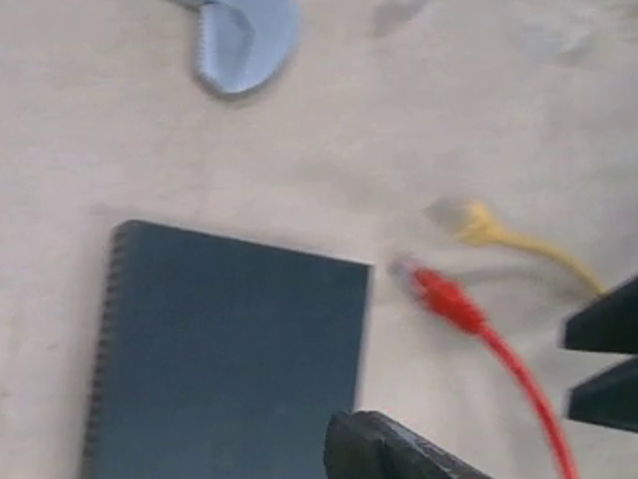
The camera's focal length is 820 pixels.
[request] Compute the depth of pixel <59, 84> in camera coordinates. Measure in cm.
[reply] 30.6 centimeters
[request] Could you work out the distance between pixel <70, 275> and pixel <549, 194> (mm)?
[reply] 228 millimeters
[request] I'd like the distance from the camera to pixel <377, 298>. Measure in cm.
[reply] 35.9 centimeters
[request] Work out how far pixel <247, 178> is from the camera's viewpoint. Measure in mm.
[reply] 338 millimeters
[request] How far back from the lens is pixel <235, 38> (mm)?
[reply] 329 millimeters
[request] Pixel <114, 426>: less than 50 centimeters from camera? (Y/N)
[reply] Y
